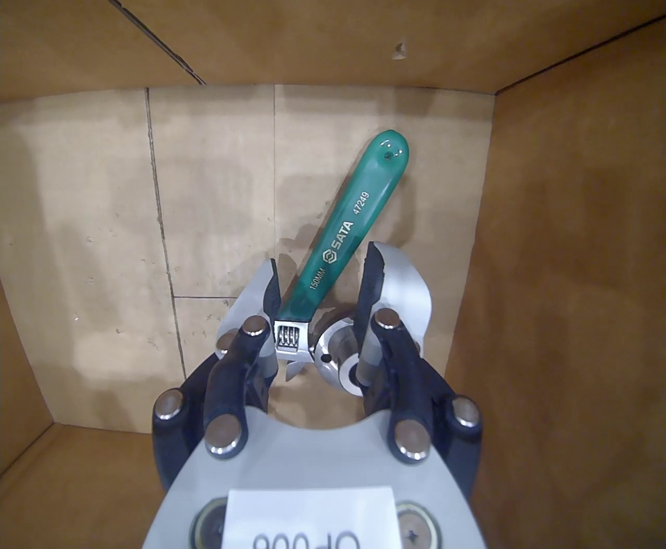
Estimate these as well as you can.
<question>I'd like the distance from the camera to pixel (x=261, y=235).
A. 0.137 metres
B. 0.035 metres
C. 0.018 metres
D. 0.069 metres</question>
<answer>A</answer>
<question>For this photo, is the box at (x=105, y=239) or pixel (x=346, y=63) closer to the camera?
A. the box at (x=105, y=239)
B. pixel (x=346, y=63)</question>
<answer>B</answer>
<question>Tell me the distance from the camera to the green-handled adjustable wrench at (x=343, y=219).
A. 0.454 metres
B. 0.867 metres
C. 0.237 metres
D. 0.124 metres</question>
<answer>D</answer>
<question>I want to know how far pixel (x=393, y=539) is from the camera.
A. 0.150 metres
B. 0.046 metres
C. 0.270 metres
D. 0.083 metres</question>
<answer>B</answer>
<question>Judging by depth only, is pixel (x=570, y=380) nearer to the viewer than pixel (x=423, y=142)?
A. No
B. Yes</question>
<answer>B</answer>
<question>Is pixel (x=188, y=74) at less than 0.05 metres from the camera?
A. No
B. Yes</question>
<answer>A</answer>
